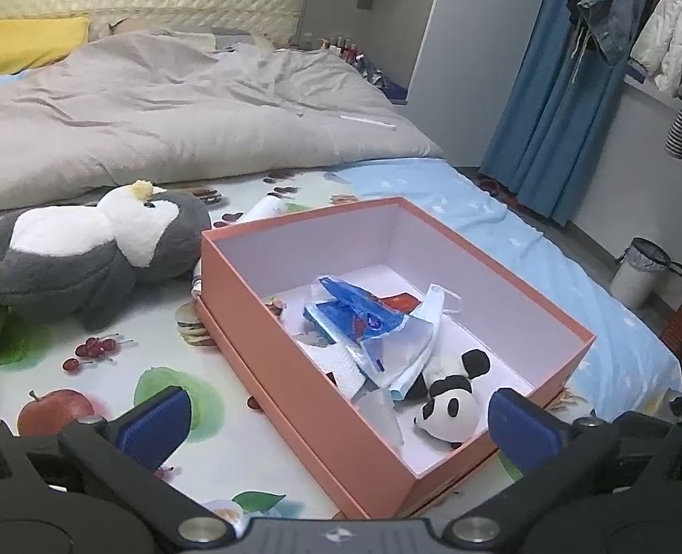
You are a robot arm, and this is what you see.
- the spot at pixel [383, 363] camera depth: 49 centimetres
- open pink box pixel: [280, 341]
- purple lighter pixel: not in frame
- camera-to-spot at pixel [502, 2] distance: 193 centimetres
